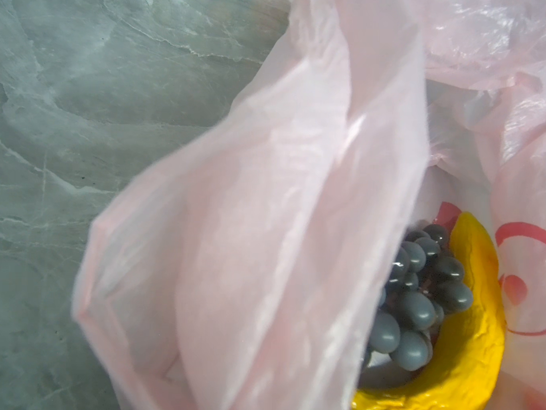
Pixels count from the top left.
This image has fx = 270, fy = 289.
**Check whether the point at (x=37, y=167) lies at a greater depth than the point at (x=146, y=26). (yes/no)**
no

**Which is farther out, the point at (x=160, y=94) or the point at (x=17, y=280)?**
the point at (x=160, y=94)

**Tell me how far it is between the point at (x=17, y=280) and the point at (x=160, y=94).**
6.2 in

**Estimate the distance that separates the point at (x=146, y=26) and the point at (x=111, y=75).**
2.6 in

